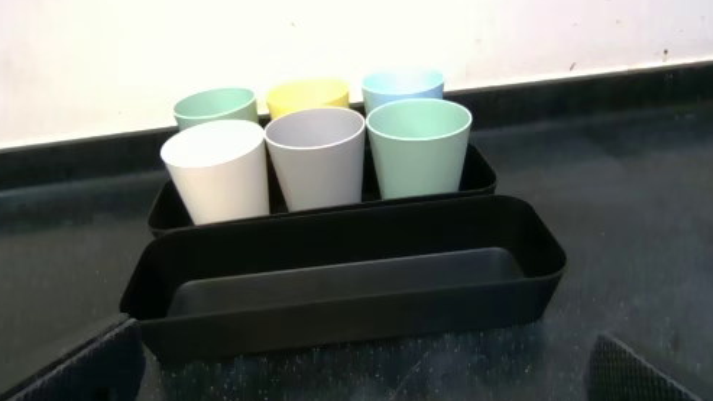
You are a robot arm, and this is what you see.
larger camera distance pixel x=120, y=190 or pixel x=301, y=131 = Pixel x=120, y=190
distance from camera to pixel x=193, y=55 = 445 millimetres
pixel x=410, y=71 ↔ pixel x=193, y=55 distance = 207 millimetres
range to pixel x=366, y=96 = 407 millimetres
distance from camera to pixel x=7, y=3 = 404 millimetres
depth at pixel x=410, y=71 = 434 millimetres
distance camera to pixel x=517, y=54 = 486 millimetres
